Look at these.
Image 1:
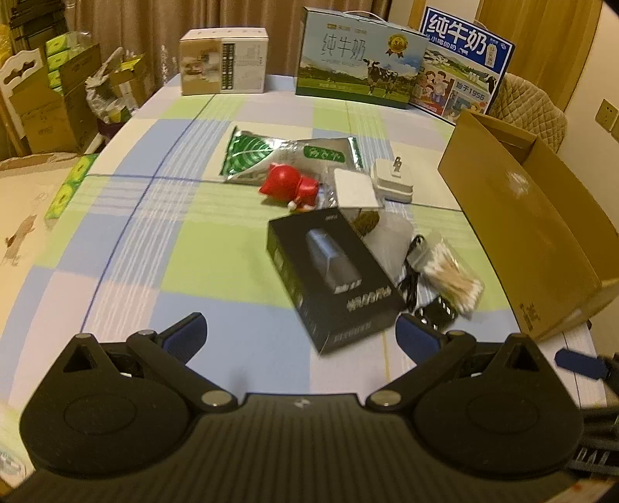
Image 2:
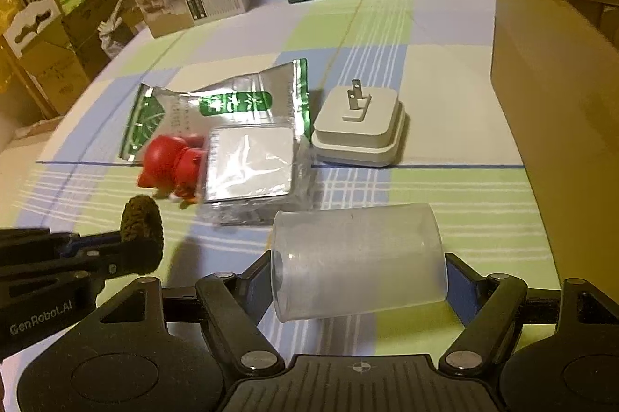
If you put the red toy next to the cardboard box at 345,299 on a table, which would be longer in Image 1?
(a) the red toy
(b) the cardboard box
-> (b) the cardboard box
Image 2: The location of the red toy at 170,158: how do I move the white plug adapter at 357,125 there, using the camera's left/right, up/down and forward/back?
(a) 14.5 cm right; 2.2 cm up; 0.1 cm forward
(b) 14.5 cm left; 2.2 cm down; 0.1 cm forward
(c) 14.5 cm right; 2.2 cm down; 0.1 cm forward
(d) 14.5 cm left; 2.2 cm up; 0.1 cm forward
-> (b) 14.5 cm left; 2.2 cm down; 0.1 cm forward
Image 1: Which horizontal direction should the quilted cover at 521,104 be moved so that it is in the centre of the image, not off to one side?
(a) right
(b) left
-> (b) left
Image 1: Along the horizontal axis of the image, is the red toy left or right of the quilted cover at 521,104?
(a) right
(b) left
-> (b) left
